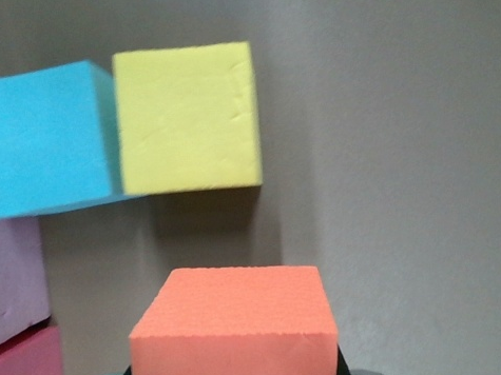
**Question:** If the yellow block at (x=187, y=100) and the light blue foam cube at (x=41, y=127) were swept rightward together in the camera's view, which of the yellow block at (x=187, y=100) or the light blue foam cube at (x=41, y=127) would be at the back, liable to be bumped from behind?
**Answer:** The light blue foam cube

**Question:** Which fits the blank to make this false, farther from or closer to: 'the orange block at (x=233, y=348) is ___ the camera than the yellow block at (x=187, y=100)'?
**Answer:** Farther from

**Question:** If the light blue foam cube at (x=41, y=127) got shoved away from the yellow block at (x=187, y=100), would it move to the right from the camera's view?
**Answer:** No

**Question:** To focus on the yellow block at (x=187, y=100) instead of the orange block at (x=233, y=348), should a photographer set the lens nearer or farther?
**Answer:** Farther

